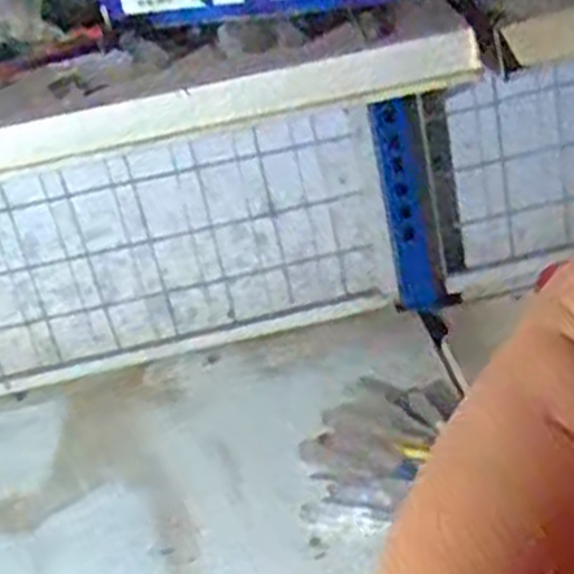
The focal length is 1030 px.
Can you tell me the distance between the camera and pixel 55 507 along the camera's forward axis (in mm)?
864

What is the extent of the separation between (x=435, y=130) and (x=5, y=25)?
533mm

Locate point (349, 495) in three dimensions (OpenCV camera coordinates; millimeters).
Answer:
(49, 163, 804)

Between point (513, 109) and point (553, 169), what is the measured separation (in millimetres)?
78

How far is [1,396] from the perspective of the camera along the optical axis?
3.492ft

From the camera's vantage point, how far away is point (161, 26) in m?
0.59

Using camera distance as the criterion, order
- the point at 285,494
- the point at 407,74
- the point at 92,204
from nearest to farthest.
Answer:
the point at 407,74, the point at 285,494, the point at 92,204

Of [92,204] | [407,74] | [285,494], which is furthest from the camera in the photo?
[92,204]

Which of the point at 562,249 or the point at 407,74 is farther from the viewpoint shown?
the point at 562,249

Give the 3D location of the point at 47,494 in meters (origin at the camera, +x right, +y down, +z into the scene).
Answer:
(-0.201, 0.174, 0.877)

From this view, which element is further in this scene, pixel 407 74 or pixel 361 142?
pixel 361 142

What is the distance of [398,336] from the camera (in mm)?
1021

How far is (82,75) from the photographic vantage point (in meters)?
0.59

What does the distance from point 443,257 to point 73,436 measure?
0.42 metres

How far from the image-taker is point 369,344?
1.01 m

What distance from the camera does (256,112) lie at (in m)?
0.57

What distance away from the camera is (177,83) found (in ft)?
1.86

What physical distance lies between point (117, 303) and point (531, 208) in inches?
17.39

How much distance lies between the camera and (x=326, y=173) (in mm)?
1049

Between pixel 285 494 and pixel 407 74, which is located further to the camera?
pixel 285 494

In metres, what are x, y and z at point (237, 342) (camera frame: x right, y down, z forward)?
(-0.051, 0.057, 1.063)

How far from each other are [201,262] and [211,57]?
0.50m

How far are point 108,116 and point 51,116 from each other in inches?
1.16
